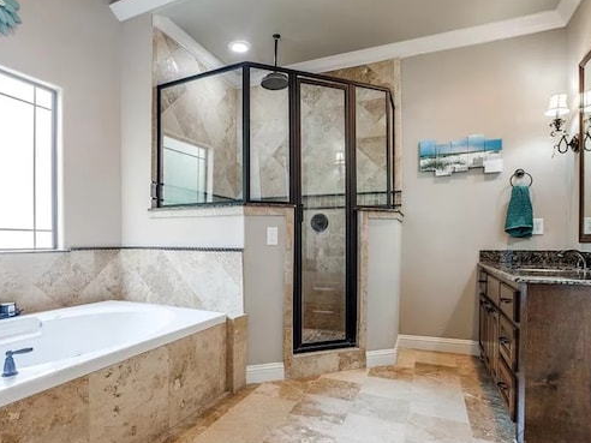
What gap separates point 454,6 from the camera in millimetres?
2957

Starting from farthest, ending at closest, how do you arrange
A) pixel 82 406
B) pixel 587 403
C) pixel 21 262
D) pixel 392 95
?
pixel 392 95 → pixel 21 262 → pixel 587 403 → pixel 82 406

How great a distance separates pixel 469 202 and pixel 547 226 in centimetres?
56

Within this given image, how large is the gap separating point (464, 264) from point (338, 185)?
1.28 m

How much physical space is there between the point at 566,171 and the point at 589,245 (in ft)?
2.27

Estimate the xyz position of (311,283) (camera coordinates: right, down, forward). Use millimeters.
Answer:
(116, 476, 2856)

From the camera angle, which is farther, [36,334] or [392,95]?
[392,95]

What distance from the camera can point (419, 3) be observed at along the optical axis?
2.91 metres

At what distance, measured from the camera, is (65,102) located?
253 centimetres

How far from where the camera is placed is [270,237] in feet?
8.44

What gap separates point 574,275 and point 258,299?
1.78 meters

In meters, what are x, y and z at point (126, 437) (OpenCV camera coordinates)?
(-0.74, 0.95, 1.56)

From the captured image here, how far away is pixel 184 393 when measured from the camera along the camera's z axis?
193 centimetres

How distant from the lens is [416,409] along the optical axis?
2.21 m

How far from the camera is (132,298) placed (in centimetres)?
283

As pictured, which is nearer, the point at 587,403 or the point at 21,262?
the point at 587,403

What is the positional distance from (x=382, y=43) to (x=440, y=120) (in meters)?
0.86

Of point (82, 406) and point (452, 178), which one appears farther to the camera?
point (452, 178)

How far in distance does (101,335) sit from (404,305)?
8.17 feet

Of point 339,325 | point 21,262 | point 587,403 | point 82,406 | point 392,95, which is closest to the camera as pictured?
point 82,406

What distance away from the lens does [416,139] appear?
3.41 m

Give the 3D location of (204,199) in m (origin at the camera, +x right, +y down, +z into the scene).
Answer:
(-0.77, -0.18, 3.10)

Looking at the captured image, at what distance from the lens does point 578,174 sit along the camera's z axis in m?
2.83
